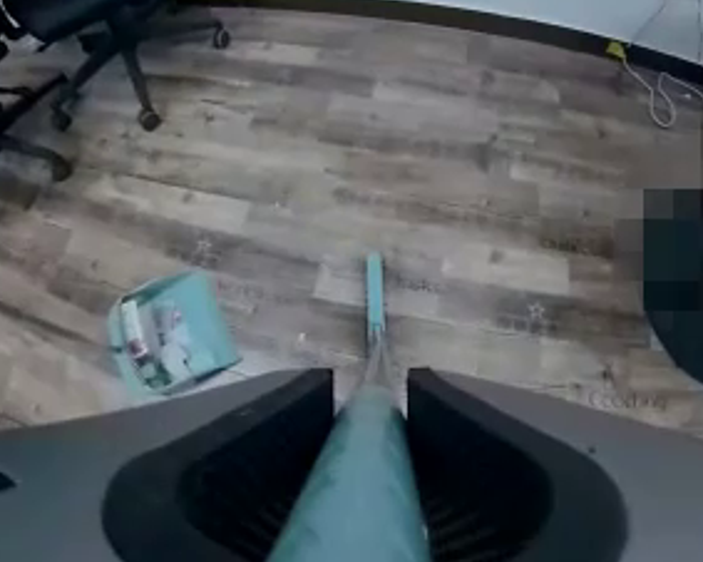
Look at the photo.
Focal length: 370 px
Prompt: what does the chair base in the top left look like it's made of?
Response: It looks like black plastic.

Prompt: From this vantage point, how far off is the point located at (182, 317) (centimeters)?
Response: 85.2cm

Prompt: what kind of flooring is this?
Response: It's a wood-look plank floor in greyish brown tones.

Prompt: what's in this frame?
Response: A gripper is holding a teal-handled tool out over the floor, with a teal container of litter to the left and wheeled chair bases at the upper left.

